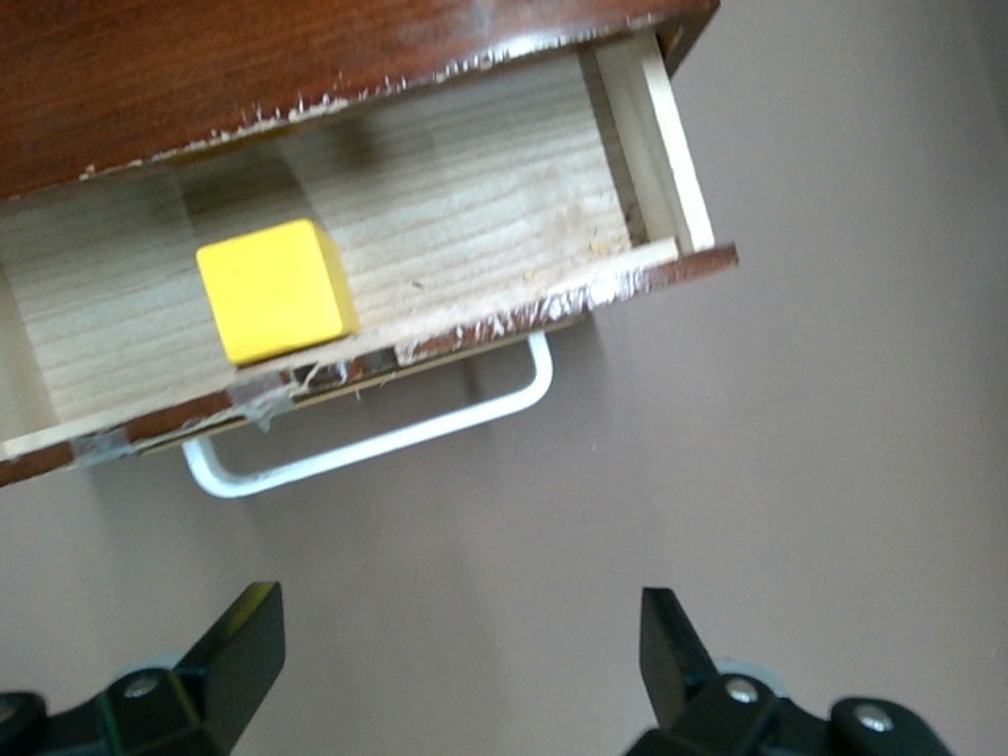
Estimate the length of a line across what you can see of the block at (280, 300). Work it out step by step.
Actual size ≈ 5.2 cm
Edges: (259, 230), (295, 351)
Size in the image = √((295 - 259)² + (351 - 230)²) = 126 px
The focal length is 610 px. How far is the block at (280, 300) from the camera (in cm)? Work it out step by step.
Distance from the camera = focal length · actual size / size in the image = 610 · 5.2 / 126 = 25.2 cm
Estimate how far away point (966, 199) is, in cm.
44.8
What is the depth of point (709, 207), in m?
0.435
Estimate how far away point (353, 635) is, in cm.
42.2
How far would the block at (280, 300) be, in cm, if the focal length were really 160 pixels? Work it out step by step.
Distance from the camera = focal length · actual size / size in the image = 160 · 5.2 / 126 = 6.6 cm
